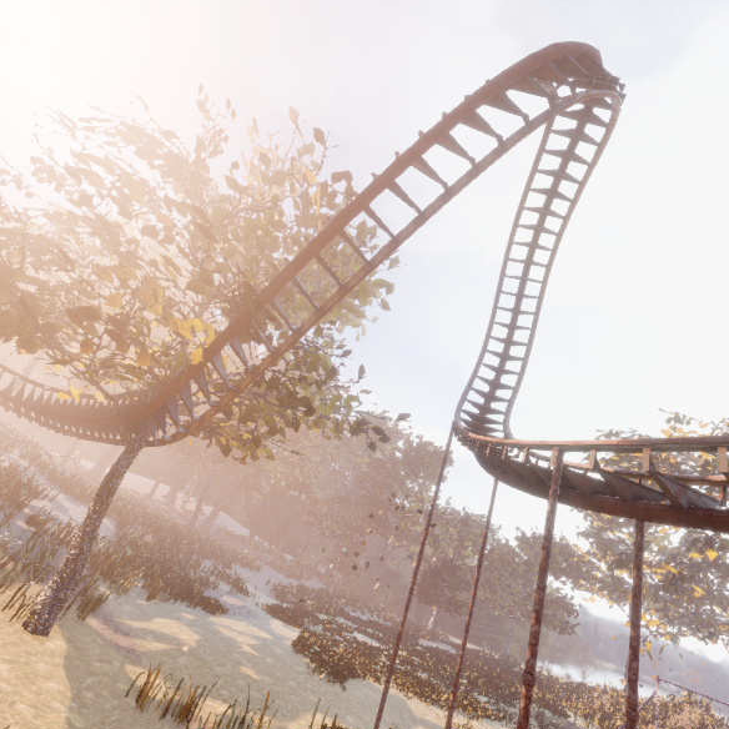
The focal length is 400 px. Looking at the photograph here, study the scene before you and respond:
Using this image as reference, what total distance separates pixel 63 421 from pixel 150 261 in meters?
13.6

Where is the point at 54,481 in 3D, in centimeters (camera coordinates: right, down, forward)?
(-2566, 973, 3312)

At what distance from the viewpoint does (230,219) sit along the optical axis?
12675mm

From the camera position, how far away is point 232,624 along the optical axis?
73.7 feet

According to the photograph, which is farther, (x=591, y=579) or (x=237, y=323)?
(x=591, y=579)

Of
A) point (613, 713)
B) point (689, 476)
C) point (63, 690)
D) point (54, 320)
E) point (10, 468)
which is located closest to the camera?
point (689, 476)

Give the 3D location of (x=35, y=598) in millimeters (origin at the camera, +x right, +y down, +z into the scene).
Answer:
(-11430, 8167, 13801)

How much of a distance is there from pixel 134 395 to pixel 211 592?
19.8 m

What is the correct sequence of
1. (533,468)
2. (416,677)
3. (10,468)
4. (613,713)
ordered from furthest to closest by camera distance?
(613,713) → (10,468) → (416,677) → (533,468)

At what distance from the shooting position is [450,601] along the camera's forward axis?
45.9 meters

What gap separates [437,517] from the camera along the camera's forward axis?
5971 cm

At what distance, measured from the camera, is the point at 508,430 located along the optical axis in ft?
53.6

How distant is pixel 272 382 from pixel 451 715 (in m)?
11.9

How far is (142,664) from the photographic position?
1366cm

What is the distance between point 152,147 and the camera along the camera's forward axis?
50.7 feet

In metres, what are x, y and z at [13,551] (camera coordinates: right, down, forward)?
(-14.42, 7.70, 16.37)

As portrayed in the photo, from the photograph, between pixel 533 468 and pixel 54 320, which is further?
pixel 54 320

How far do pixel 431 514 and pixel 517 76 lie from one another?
45.6 ft

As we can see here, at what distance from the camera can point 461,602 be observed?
4777cm

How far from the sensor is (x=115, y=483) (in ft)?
46.7

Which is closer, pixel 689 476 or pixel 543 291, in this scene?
pixel 689 476

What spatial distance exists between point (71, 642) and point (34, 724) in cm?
471

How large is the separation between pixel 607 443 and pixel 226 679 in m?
16.5
